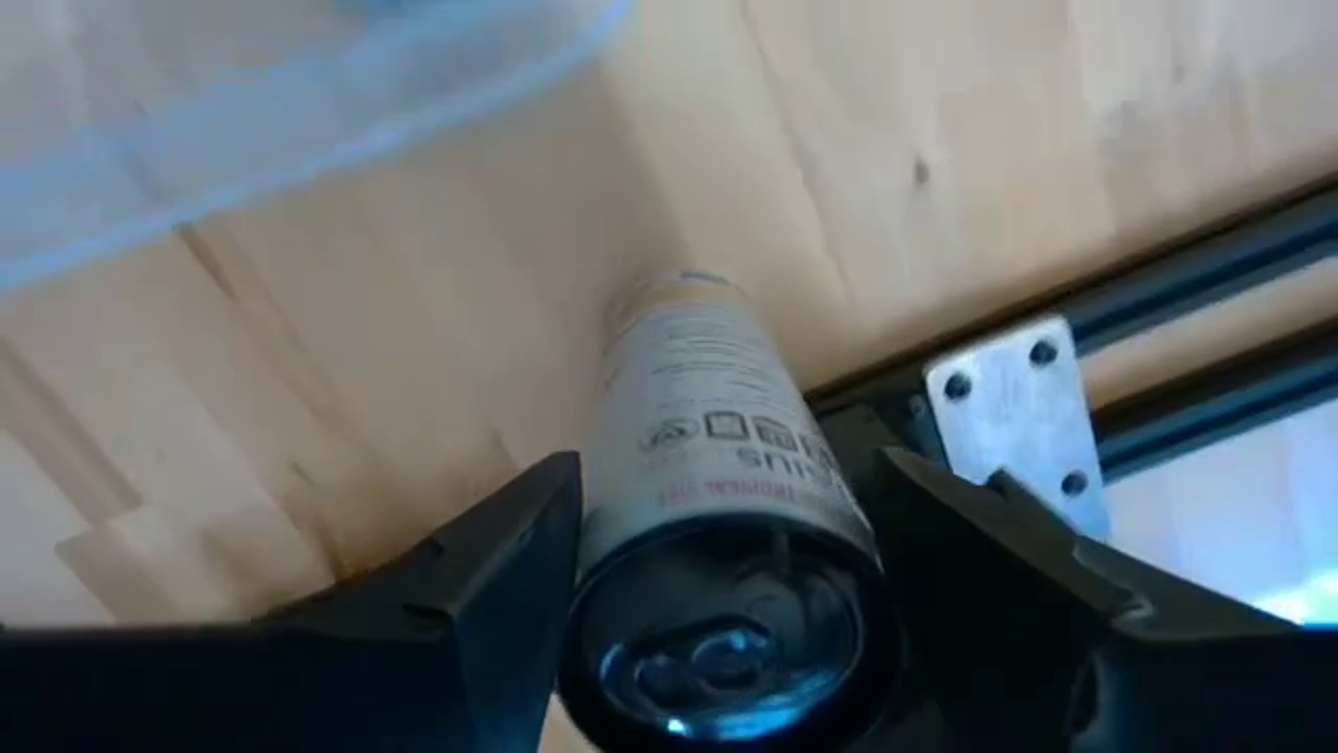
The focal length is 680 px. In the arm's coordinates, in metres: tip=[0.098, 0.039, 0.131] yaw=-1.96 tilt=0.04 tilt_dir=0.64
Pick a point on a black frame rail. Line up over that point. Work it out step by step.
Black frame rail: pixel (1234, 400)
Where the gripper would land: (735, 493)
Gap right in the image ≈ 0.195 m
Gap up in the image ≈ -0.037 m (as if seen from straight overhead; perspective puts the point's pixel above the landing spot)
Image right, in the arm's axes = (cos(yaw), sin(yaw)) = (cos(-1.96), sin(-1.96)) = (-0.379, -0.925)
Image up, in the arm's axes = (-sin(yaw), cos(yaw)) = (0.925, -0.379)
Move = gap right × image right + gap up × image up = 0.195 × (-0.379, -0.925) + (-0.037) × (0.925, -0.379) = (-0.108, -0.166) m
Goal = tip + move = (0.098, 0.039) + (-0.108, -0.166) = (-0.010, -0.127) m
Length of the move = √((-0.108)² + (-0.166)²) = 0.198 m
Lined up to begin with (within 0.02 m)? 0.198 ≥ 0.02, so no
